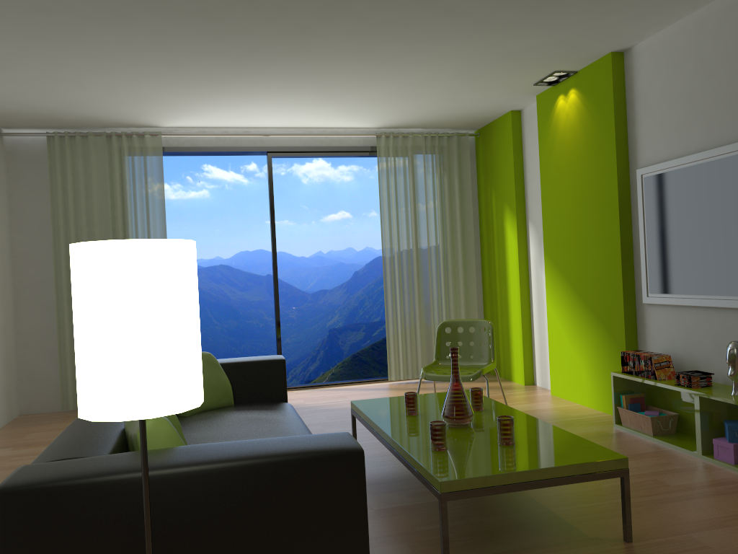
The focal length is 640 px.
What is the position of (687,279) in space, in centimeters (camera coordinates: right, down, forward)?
(201, 2, 402)

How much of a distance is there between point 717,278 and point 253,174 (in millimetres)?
9991

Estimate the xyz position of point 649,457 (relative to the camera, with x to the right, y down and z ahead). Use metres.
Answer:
(1.62, 1.04, 3.69)

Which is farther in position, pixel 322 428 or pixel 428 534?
pixel 322 428

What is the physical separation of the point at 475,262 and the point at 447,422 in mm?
3925

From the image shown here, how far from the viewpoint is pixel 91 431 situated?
7.51 feet

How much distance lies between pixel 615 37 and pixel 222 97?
2997 mm

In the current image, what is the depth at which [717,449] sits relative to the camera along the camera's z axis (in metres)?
3.53

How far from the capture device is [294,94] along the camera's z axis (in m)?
5.23

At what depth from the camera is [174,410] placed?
1439mm

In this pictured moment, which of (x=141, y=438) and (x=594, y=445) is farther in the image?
(x=594, y=445)

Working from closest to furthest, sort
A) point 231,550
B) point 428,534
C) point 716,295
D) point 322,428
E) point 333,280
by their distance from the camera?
point 231,550, point 428,534, point 716,295, point 322,428, point 333,280

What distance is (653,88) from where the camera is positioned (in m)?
4.29

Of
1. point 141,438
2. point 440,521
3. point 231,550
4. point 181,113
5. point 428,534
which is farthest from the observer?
point 181,113

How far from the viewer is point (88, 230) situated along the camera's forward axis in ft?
19.6

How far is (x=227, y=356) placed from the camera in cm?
1238

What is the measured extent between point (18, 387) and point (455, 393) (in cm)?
458

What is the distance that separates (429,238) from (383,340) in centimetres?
624

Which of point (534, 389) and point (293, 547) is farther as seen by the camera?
point (534, 389)

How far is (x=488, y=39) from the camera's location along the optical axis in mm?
4180

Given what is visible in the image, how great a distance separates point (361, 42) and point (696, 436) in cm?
313

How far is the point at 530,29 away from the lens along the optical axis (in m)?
4.04

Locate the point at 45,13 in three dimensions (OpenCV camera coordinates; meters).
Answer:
(-1.75, -1.42, 3.45)
